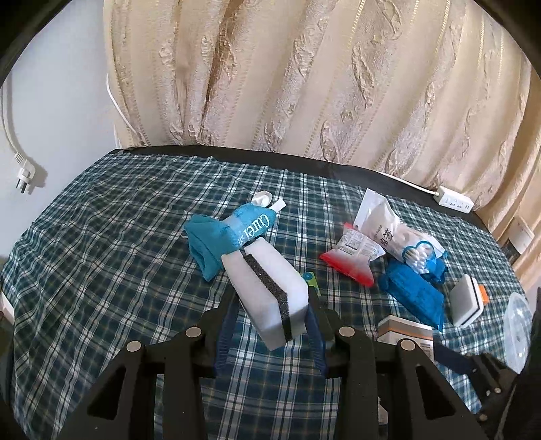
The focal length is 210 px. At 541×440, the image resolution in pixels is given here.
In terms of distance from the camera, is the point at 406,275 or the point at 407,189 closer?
the point at 406,275

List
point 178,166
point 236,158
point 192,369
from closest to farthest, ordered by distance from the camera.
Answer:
point 192,369, point 178,166, point 236,158

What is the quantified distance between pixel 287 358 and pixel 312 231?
166 mm

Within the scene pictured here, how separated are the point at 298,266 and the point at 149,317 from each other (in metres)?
0.162

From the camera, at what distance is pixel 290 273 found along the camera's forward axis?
10.2cm

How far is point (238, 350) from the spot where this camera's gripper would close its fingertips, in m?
0.067

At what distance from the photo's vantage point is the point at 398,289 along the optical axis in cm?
19.6

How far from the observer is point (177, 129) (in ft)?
1.257

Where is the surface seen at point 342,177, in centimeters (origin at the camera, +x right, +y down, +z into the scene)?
(14.5, -12.6, 40.2)

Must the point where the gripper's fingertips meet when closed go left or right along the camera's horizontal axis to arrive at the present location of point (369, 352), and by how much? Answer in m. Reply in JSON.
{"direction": "right", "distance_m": 0.035}

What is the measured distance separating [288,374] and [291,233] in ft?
0.546

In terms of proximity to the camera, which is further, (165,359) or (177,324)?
(177,324)

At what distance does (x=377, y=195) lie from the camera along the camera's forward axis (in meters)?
0.242

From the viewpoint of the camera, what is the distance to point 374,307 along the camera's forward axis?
0.194 metres

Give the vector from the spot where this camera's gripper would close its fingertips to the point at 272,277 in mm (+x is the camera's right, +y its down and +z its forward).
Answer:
(1, -16, -31)

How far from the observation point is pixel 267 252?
11.3 cm

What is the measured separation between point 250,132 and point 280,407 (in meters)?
0.454

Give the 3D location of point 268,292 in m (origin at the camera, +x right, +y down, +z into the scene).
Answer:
(-0.002, 0.025, 0.093)

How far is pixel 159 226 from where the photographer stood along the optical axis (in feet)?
0.788

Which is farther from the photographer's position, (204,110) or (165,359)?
(204,110)

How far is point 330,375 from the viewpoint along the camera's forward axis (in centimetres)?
6.3

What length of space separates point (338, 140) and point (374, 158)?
0.099 m

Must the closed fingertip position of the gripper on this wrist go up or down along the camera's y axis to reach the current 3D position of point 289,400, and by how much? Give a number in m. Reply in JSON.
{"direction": "down", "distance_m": 0.090}

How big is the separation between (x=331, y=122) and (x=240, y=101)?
18.9 centimetres

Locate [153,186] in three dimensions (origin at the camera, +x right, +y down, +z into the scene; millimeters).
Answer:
(-198, -86, 300)

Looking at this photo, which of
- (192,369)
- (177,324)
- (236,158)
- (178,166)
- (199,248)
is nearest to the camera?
(192,369)

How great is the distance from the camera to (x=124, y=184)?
0.973 feet
